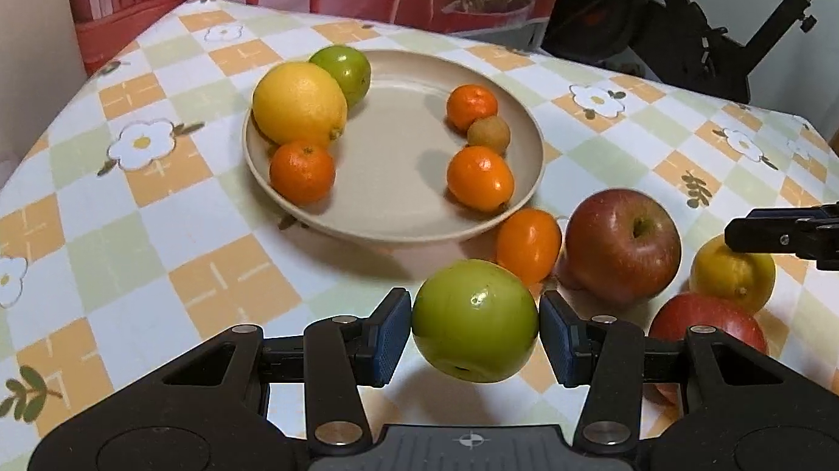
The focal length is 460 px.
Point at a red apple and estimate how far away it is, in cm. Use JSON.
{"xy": [621, 237], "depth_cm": 22.1}
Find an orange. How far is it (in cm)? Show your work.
Location: (479, 177)
Edges: (455, 154), (504, 204)
Apparent span = √((504 - 455)² + (204 - 154)²) = 70 px
Actual span ≈ 4.1 cm
Distance from the camera = focal length · actual span / apparent span = 460 · 4.1 / 70 = 26.9 cm
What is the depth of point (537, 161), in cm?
29.6
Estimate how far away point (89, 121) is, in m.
0.262
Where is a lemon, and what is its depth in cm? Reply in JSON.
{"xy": [297, 103], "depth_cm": 25.1}
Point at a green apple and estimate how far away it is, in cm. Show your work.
Location: (476, 317)
Edges: (414, 300), (535, 340)
Apparent span = √((535 - 414)² + (340 - 300)²) = 127 px
Actual span ≈ 4.1 cm
Distance from the camera = focal length · actual span / apparent span = 460 · 4.1 / 127 = 14.9 cm
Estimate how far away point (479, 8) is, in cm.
111.9
